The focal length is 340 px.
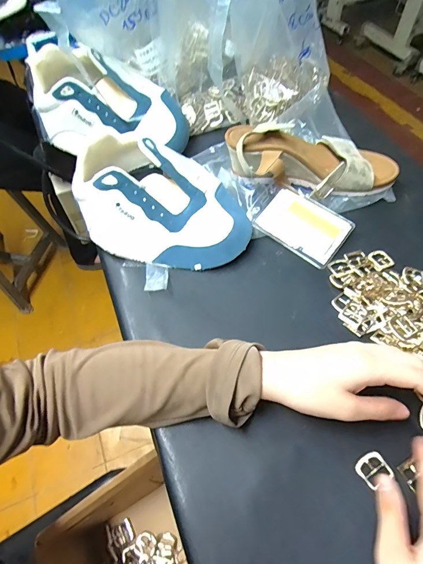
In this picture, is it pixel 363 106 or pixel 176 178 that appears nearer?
pixel 176 178

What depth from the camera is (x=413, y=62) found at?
1.832 m

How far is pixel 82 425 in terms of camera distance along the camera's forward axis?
1.044 feet

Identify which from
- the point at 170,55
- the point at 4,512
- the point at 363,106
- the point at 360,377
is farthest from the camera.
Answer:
the point at 363,106

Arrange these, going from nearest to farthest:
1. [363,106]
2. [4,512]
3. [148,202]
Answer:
[148,202] → [4,512] → [363,106]

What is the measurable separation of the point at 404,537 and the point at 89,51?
65.0cm

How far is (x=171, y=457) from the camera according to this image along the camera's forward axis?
0.319 meters

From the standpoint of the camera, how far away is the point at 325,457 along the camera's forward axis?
0.309 m

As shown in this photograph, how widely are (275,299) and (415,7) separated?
212.2 cm

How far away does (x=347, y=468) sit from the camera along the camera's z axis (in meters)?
0.305

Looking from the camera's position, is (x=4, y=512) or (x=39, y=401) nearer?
(x=39, y=401)

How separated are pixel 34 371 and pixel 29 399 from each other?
28 millimetres

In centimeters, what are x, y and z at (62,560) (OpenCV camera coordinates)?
(-16.2, 30.3, 37.4)

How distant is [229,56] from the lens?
55.9 cm

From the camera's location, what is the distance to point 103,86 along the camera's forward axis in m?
0.555

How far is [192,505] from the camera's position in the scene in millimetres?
301

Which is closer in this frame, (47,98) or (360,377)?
(360,377)

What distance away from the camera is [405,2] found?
5.667 feet

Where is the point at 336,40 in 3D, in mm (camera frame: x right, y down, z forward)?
(754, -1458, 2071)

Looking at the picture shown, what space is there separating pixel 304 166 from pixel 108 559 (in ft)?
1.832

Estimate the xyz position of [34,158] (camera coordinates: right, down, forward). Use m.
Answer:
(-0.287, -0.200, 0.557)

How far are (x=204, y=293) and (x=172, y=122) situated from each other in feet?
0.947

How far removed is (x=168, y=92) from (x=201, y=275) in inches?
12.70
